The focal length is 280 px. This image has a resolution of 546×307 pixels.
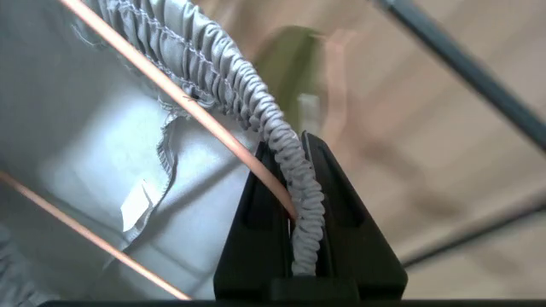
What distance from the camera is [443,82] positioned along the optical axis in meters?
0.50

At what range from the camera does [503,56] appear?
0.44m

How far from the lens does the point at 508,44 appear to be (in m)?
0.43

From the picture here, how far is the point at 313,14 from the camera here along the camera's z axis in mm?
528

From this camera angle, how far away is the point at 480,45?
0.45 metres
